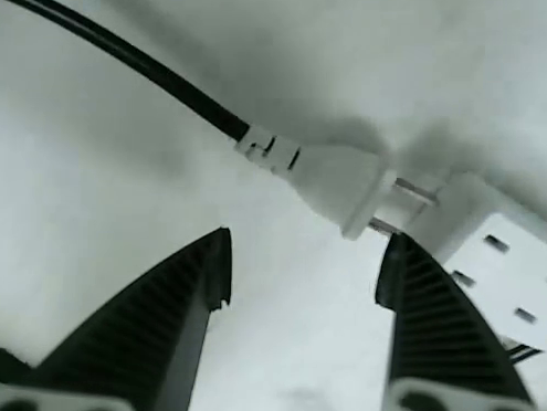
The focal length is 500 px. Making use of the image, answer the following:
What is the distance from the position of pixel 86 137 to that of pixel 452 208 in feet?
0.36

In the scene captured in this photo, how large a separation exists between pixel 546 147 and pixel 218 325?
0.386ft

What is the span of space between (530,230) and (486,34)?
63 mm

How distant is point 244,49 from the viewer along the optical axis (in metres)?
0.13

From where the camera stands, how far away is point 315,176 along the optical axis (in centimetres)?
14.8

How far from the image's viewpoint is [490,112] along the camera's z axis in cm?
14.6

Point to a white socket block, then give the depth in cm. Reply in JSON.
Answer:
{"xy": [504, 264], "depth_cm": 16.2}

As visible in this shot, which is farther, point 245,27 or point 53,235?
point 53,235

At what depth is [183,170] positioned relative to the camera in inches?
5.78

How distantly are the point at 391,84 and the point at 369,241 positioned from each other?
51mm

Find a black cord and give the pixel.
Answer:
[101,38]

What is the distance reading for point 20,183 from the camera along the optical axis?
14.5 cm

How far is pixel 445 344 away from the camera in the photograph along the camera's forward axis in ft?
0.30

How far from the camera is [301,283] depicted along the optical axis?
0.550 feet

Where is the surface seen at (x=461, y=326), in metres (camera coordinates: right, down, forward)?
(0.036, 0.023, 0.097)

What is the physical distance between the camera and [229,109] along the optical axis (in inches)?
5.47

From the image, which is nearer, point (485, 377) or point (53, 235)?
point (485, 377)

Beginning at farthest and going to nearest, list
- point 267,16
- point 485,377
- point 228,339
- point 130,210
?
point 228,339, point 130,210, point 267,16, point 485,377

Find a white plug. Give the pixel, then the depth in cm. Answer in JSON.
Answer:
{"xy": [335, 181], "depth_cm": 14.9}

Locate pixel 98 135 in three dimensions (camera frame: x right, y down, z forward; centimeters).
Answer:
(-5.0, -2.0, 14.0)
